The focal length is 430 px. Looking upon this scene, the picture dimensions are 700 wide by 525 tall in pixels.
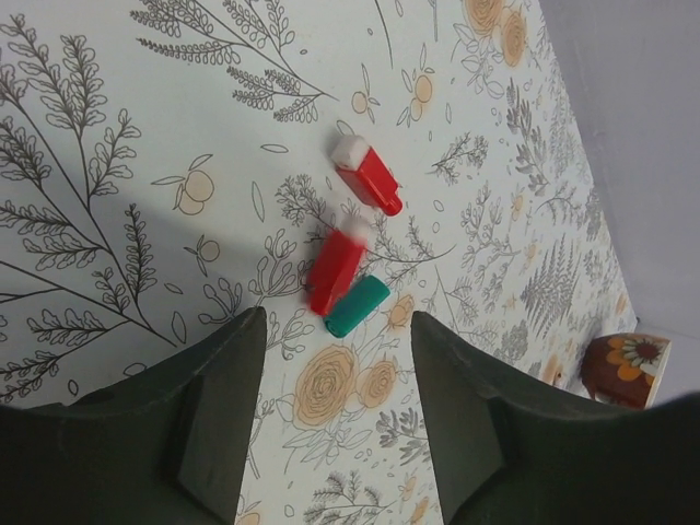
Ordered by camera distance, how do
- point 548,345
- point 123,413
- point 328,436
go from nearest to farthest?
point 123,413 < point 328,436 < point 548,345

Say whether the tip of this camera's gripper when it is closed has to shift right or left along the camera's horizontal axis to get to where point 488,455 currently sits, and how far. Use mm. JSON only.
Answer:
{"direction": "right", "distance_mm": 26}

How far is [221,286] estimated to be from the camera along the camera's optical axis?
0.462 ft

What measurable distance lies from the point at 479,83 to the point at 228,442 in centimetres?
20.7

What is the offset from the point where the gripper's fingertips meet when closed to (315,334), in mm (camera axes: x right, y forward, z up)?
(-9, 30, -10)

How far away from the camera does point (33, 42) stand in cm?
9.2

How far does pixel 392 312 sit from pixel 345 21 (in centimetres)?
12.9

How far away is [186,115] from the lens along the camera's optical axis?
119 millimetres

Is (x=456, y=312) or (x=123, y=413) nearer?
(x=123, y=413)

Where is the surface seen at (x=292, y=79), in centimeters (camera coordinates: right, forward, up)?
(-1.6, 14.1, 6.2)

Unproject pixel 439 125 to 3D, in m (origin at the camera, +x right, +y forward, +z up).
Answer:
(0.047, 0.205, 0.068)

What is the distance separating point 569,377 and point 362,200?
1.592ft

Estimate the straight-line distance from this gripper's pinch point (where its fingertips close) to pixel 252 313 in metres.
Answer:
0.030

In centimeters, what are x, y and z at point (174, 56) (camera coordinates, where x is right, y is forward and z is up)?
(-4.4, 11.3, 5.6)

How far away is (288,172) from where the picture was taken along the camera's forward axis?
14.8cm

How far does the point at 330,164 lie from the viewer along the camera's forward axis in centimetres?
16.1

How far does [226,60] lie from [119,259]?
2.52 inches

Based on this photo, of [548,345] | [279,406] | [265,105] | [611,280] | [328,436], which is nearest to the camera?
[265,105]

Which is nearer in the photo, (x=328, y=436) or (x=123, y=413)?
(x=123, y=413)

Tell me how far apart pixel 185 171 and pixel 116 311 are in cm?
4.4

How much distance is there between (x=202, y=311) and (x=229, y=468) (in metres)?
0.052

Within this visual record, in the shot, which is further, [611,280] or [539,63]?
[611,280]

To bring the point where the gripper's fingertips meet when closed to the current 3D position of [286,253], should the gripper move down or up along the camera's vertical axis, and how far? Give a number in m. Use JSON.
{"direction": "up", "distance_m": 0.023}

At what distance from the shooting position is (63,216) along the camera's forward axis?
10.4 cm

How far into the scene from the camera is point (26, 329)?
104 mm

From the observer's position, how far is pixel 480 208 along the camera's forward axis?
25.5 centimetres

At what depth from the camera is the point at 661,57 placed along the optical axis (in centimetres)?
26.2
